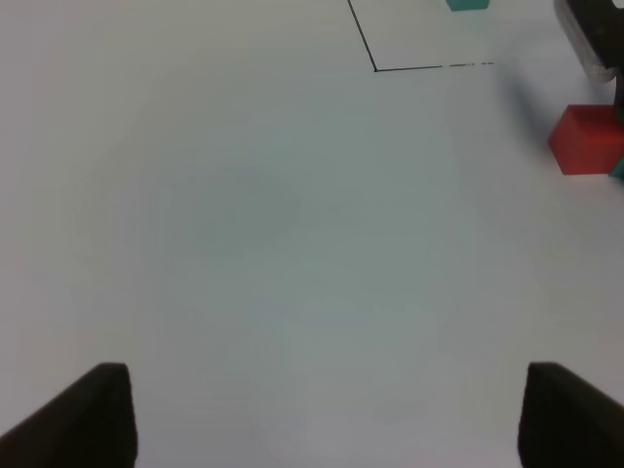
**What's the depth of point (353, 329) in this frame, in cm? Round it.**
32 centimetres.

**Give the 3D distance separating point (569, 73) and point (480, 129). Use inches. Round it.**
4 inches.

